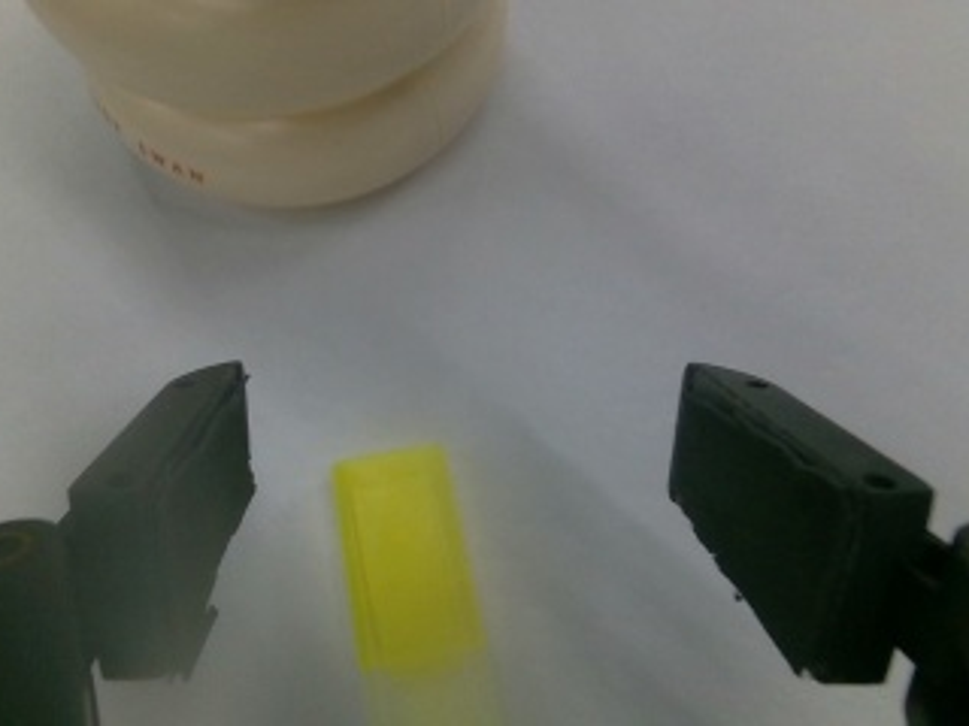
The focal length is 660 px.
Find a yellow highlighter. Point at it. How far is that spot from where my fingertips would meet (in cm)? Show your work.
Where the fingertips would meet: pixel (453, 412), depth ≈ 11.2 cm
Yellow highlighter: pixel (419, 627), depth ≈ 12.4 cm
Forward = object depth − fingertip depth = 12.4 − 11.2 = 1.2 cm
Right of the fingertips ≈ -0.5 cm
Down from the fingertips ≈ 4.2 cm
Total distance = √(forward² + right² + down²) = √(1.2² + (-0.5)² + 4.2²) = 4.4 cm
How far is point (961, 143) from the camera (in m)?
0.163
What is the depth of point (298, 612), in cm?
13.5
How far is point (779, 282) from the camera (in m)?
0.153
